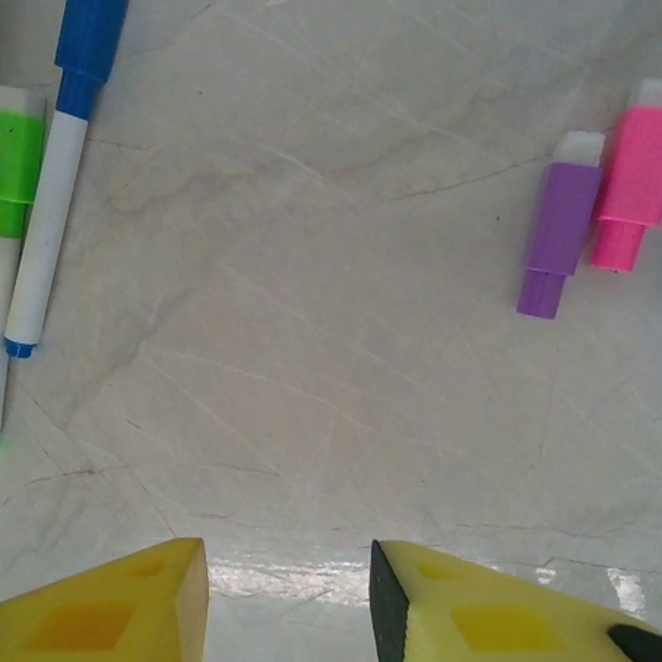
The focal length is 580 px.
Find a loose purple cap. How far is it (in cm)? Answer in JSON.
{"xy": [558, 227], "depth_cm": 12.9}
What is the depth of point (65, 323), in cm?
17.6
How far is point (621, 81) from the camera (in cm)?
13.1
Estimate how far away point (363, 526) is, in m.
0.165
